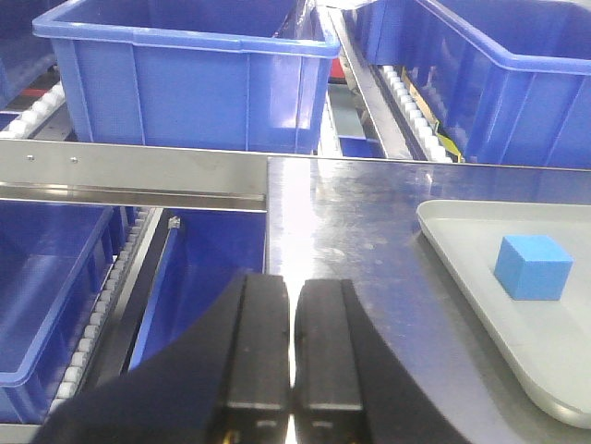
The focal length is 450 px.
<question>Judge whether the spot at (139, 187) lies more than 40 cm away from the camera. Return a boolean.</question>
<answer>True</answer>
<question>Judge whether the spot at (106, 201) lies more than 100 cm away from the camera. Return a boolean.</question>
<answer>False</answer>
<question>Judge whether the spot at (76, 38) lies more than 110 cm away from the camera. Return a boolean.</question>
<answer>False</answer>
